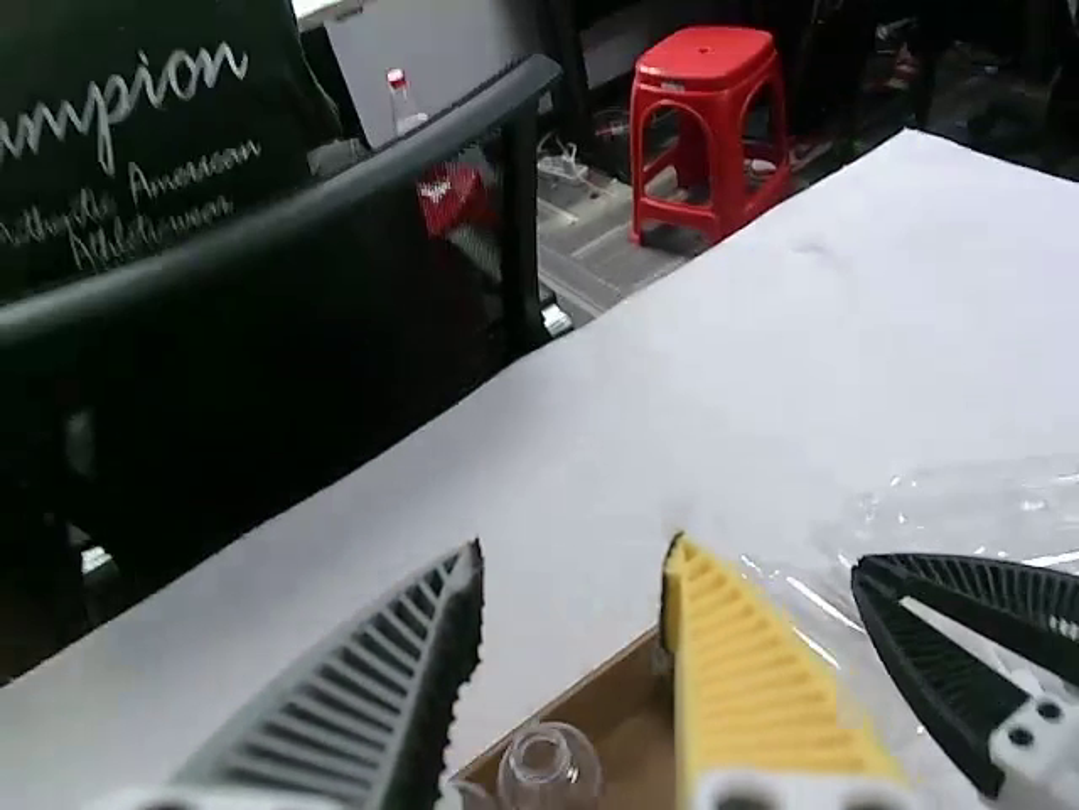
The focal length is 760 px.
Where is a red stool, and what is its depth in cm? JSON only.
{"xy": [708, 110], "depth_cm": 157.9}
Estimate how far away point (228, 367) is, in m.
0.528
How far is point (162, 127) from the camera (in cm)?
74.3
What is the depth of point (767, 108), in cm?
187.4
